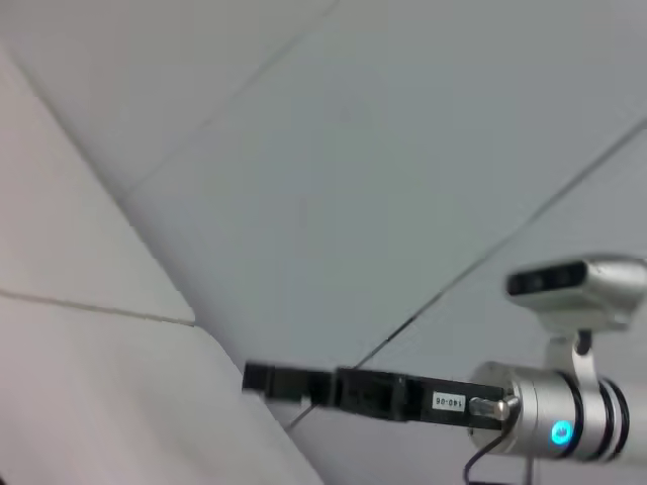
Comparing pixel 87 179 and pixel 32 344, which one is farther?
pixel 87 179

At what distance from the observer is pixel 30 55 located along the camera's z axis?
2.783 feet

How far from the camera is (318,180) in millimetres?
730

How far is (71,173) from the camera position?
69.5 centimetres

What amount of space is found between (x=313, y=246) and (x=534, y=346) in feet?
0.86

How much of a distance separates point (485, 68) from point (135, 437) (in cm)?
53.6

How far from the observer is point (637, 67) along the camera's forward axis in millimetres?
667

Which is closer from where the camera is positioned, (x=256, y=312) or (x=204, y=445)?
(x=204, y=445)

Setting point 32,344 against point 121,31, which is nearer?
point 32,344

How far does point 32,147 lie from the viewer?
2.147ft

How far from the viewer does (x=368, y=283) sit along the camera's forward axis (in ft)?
2.29

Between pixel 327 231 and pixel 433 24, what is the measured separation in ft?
0.90

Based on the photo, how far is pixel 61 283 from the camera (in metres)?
0.50

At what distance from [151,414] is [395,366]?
296 mm

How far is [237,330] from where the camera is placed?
729mm

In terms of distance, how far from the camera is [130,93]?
805mm

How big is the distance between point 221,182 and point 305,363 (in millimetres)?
244

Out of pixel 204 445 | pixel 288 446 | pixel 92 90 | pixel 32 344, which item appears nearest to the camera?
pixel 32 344

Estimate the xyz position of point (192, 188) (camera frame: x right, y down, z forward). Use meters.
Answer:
(-0.154, -0.072, 0.767)

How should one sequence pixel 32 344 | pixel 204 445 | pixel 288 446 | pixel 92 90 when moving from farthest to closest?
1. pixel 92 90
2. pixel 288 446
3. pixel 204 445
4. pixel 32 344

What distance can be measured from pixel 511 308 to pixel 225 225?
1.124 ft

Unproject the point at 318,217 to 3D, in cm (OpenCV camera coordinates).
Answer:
(0.3, -3.3, 72.4)

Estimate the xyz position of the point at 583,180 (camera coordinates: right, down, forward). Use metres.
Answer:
(0.284, -0.070, 0.660)
